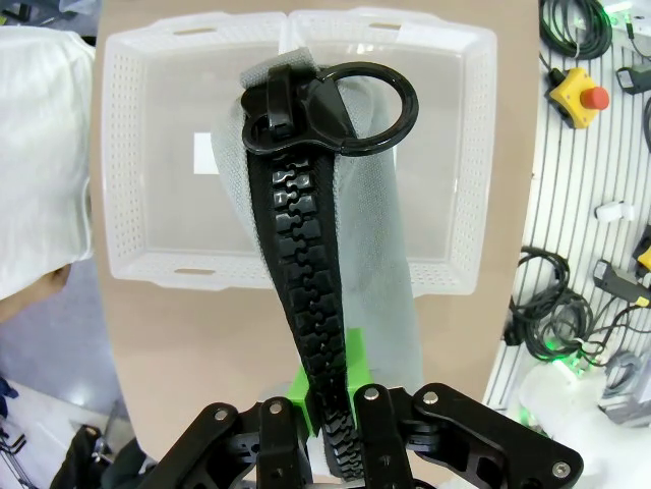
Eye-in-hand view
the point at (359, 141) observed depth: 11.0 cm
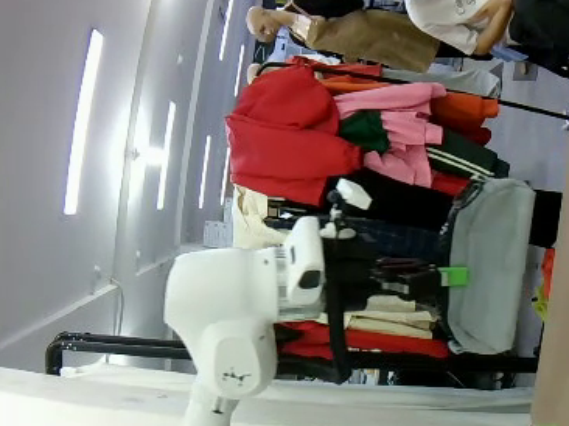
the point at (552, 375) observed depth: 85.6 cm
